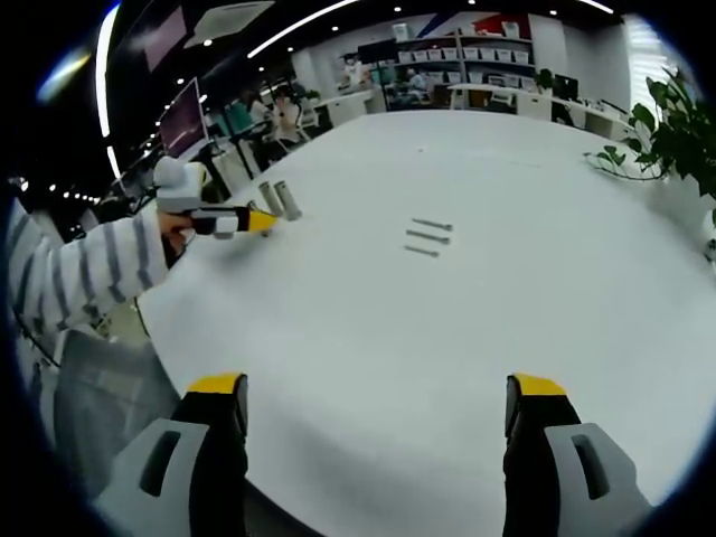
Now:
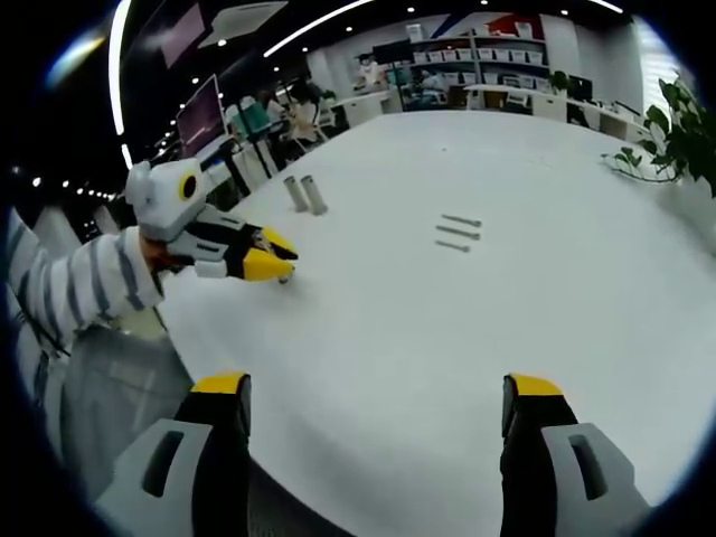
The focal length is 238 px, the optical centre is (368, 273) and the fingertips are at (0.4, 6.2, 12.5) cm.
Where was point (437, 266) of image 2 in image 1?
[405, 272]
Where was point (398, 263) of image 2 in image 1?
[367, 269]
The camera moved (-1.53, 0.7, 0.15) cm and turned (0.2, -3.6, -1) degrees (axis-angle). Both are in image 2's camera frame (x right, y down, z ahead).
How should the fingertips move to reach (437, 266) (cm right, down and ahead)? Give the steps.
Match in image 1: (405, 272)
Lens distortion: too large to triangulate
Depth by eye ≈ 22.7 cm
Right of the camera = (x - centre x) * depth / focal length = (437 - 368) * 22.7 / 238 = 6.6 cm
Down from the camera = (y - centre y) * depth / focal length = (266 - 273) * 22.7 / 238 = -0.7 cm
Offset = (right, down, depth) - fingertips = (6.6, -0.7, 22.7) - (0.4, 6.2, 12.5) = (6.2, -6.9, 10.2) cm
Between the fingers? no
